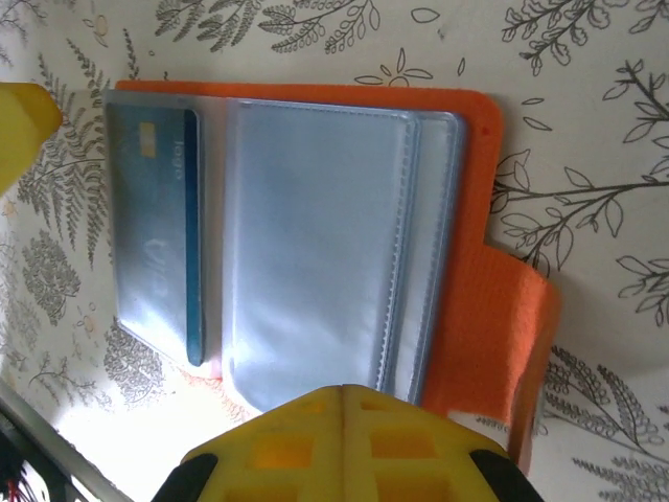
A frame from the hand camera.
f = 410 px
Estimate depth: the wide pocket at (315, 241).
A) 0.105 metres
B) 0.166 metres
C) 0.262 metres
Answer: A
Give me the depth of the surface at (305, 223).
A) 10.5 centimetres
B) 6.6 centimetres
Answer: A
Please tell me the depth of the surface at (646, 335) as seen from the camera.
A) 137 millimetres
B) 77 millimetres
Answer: B
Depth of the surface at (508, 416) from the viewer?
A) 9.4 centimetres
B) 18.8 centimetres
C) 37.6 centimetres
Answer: A
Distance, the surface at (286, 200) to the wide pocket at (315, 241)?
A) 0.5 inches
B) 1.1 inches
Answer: A
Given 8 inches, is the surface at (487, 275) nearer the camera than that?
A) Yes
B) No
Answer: A
